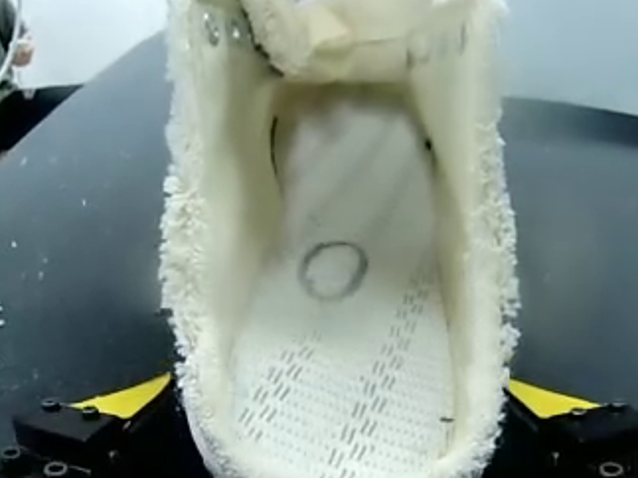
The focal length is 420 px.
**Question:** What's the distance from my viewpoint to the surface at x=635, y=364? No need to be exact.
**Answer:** 5 inches

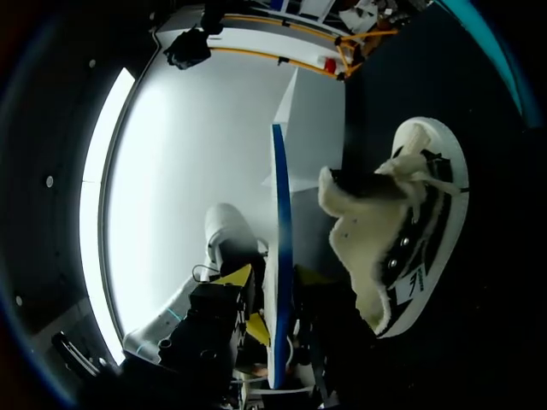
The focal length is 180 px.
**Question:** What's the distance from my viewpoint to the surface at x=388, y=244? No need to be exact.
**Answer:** 4 inches

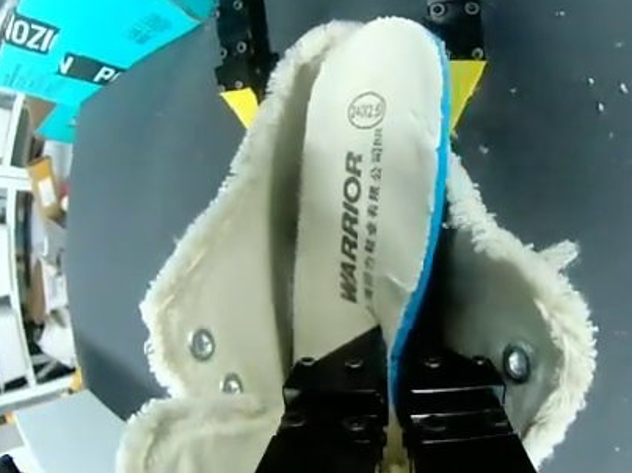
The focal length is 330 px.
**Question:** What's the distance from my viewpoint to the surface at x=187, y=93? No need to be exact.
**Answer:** 8 inches

